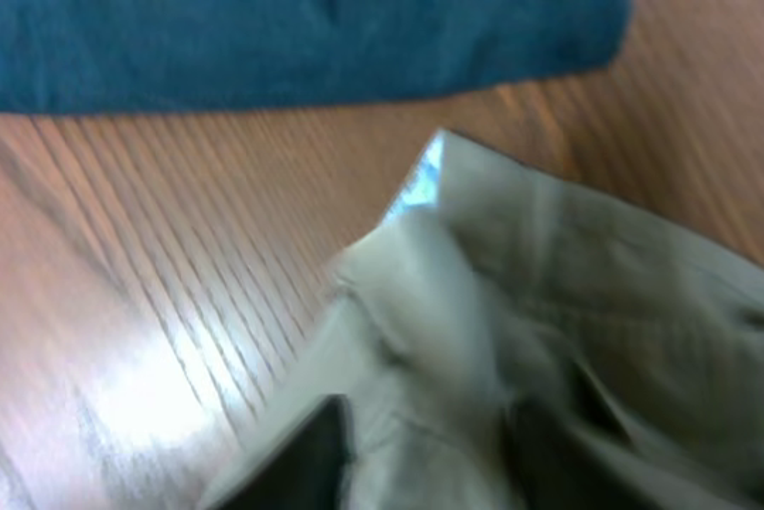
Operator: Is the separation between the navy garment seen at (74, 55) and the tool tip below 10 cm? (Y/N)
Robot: N.
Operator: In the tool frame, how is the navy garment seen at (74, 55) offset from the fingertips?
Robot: Left: 13.4 cm, up: 6.4 cm and forward: 11.6 cm.
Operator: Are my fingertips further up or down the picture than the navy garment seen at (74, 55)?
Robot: Down.
